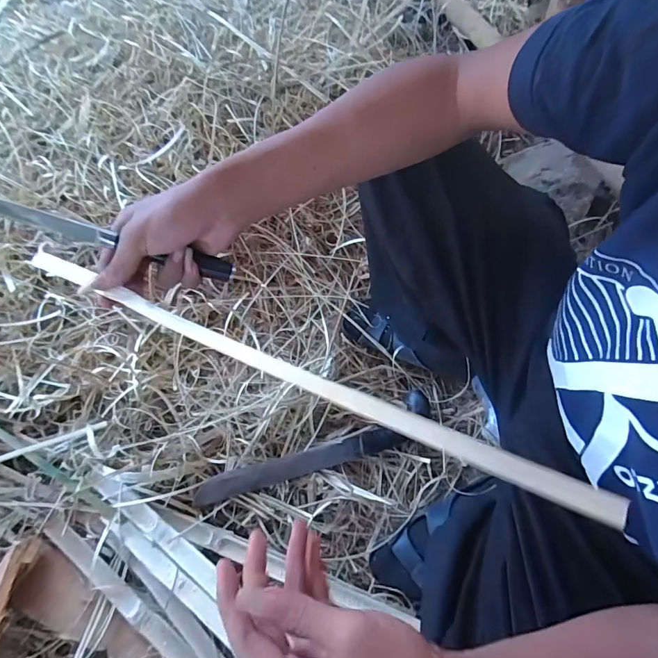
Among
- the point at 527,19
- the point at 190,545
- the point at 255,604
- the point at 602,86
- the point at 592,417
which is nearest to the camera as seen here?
the point at 602,86

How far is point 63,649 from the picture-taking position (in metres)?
0.60

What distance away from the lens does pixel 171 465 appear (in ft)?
2.08

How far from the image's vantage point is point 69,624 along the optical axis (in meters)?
0.60

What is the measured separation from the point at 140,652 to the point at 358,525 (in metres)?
0.33

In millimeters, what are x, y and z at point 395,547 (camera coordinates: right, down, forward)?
(101, 316, 596)

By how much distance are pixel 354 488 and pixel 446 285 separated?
0.36 m

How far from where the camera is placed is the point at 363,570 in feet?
2.06

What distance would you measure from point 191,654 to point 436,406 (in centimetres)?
48.3

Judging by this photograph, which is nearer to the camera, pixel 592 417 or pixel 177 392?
pixel 592 417

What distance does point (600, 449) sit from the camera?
29.9cm

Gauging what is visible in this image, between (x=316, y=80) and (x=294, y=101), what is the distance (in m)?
0.05

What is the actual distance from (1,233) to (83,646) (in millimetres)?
614

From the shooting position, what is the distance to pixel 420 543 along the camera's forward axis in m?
0.58

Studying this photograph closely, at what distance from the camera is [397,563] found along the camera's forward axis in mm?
596

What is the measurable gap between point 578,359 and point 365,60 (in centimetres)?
65.5

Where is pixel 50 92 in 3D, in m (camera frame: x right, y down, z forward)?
(-0.477, -0.411, 0.691)

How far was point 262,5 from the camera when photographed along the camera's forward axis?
82.3cm

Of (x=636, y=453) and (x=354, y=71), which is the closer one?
(x=636, y=453)

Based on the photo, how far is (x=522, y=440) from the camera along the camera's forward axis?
1.377ft

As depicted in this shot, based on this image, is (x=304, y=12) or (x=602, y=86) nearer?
(x=602, y=86)

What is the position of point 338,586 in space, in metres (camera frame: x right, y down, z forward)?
(0.017, 0.366, 0.595)

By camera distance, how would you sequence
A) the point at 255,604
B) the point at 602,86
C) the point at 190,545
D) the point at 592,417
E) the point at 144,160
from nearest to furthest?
the point at 602,86
the point at 255,604
the point at 592,417
the point at 190,545
the point at 144,160
